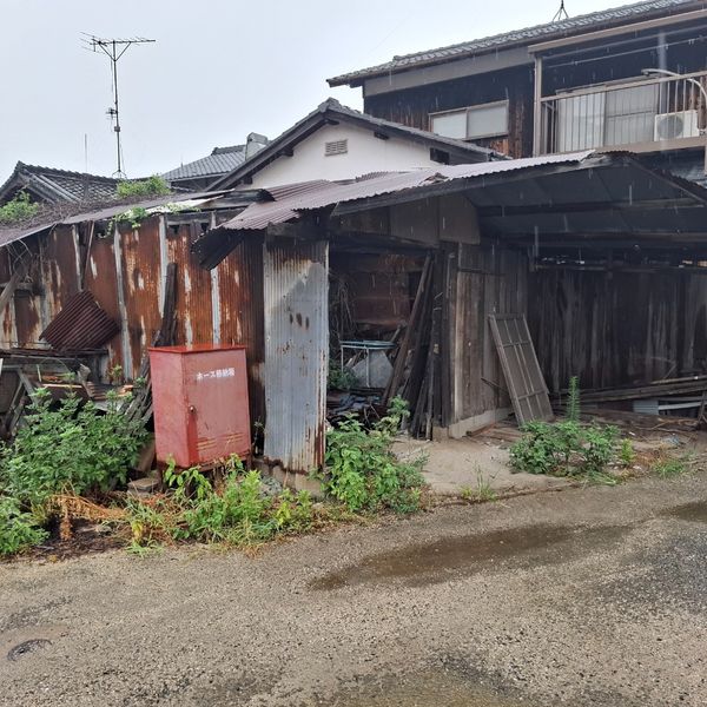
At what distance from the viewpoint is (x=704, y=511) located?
5.14 meters

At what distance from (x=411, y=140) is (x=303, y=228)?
609 centimetres

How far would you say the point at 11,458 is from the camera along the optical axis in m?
5.64

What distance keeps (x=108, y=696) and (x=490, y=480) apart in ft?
13.4

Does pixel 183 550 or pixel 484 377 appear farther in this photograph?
pixel 484 377

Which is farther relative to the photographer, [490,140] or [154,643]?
[490,140]

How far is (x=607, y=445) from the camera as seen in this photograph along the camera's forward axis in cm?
607

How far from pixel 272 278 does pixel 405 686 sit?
383 centimetres

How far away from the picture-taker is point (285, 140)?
12.0 m

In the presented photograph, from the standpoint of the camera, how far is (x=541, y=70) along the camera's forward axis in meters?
11.3

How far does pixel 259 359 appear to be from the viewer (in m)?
6.05

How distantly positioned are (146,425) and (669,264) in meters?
8.60

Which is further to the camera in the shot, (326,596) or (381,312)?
(381,312)

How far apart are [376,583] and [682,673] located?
5.73 ft

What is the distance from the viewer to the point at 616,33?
10.5 meters

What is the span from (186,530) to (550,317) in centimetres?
682

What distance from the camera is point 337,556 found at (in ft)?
14.1

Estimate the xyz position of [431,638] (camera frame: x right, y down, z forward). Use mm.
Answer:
(419, 1521, 3219)

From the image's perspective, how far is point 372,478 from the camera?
209 inches

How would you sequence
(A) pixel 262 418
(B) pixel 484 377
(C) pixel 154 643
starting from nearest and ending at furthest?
(C) pixel 154 643 < (A) pixel 262 418 < (B) pixel 484 377

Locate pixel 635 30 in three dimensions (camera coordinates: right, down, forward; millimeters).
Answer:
(4795, -5496, 10234)

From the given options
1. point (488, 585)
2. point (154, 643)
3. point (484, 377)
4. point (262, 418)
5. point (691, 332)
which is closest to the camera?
point (154, 643)

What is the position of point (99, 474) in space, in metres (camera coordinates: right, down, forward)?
(-2.36, 1.12, 5.59)
